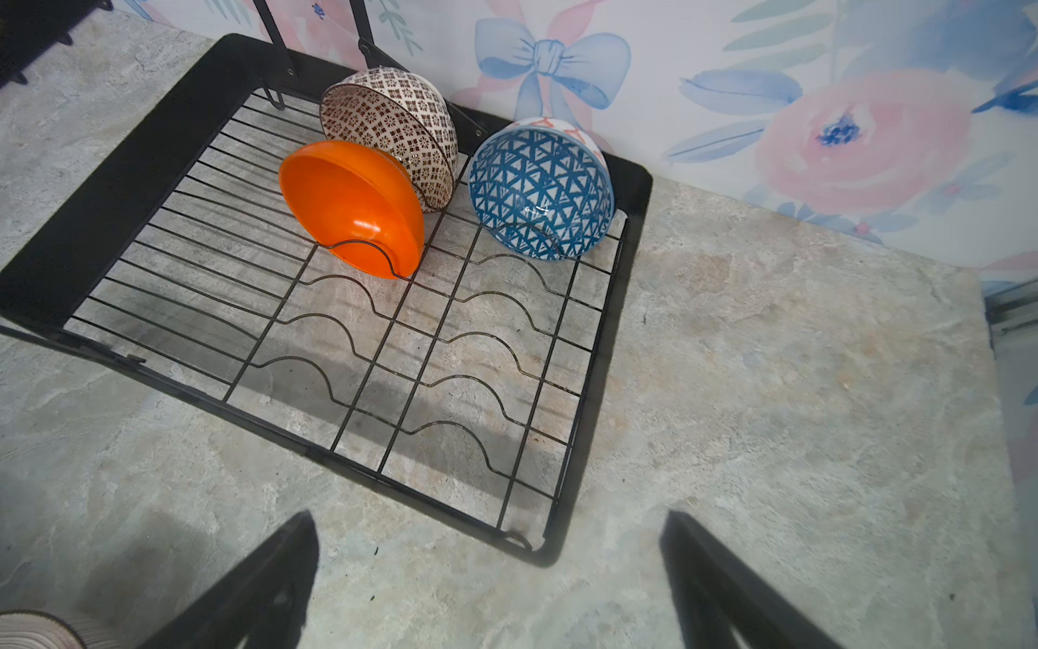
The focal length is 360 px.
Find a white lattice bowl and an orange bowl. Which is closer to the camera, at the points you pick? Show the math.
White lattice bowl: at (384, 109), depth ≈ 25.1 cm
Orange bowl: at (347, 190), depth ≈ 28.4 cm
Compare the depths: 25.1 < 28.4
Closer: white lattice bowl
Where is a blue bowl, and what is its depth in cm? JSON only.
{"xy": [538, 177], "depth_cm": 32.0}
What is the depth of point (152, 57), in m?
0.42
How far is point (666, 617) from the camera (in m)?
0.25
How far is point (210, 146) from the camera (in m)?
0.36
